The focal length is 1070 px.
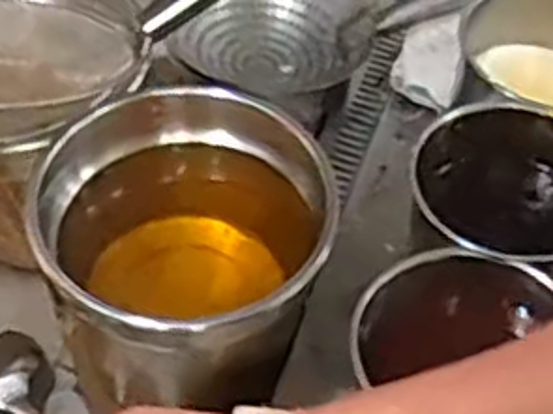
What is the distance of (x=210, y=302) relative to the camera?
0.946 meters

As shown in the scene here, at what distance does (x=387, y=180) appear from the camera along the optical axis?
1.045 m

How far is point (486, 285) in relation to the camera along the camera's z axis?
0.819 m

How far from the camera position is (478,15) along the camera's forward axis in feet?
3.463

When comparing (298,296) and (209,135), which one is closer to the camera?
(298,296)

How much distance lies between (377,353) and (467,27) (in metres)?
0.386

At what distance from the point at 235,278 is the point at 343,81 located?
0.311 m

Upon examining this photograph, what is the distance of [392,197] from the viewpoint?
1027 millimetres

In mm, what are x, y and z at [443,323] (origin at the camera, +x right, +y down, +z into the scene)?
(131, 91, 832)

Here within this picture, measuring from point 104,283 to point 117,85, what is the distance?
0.570 feet

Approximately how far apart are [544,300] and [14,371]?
0.440 m

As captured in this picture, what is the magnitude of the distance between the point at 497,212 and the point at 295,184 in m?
0.181

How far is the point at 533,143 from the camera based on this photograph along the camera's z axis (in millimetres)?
940

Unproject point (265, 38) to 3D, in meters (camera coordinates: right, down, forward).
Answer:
(-0.012, -0.186, 1.201)

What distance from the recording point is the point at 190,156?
931 mm

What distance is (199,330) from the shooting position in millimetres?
760

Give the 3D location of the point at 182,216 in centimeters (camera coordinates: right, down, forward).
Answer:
(-8.4, 0.9, 96.3)

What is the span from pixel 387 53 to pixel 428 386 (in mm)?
704

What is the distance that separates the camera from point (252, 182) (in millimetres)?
936

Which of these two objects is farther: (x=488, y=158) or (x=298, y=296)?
(x=488, y=158)
